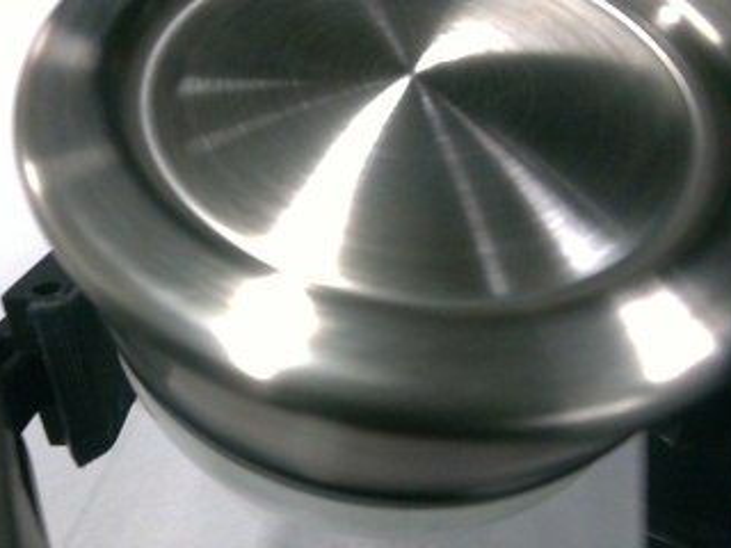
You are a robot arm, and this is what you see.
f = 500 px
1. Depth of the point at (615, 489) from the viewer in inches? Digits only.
8.0
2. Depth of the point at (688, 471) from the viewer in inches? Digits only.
8.2
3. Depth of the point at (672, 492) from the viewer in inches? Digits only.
8.0
